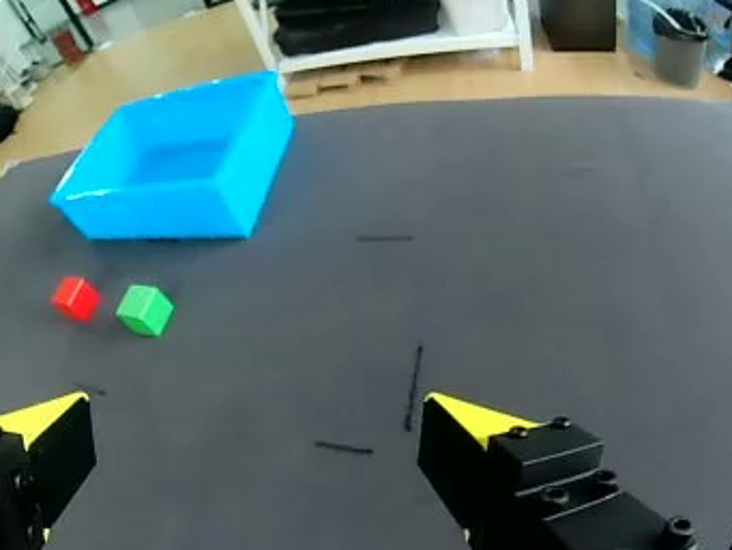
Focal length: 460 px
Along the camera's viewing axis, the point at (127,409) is 309 millimetres out.
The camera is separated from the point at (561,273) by 302 millimetres.
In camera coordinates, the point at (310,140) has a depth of 453 millimetres.
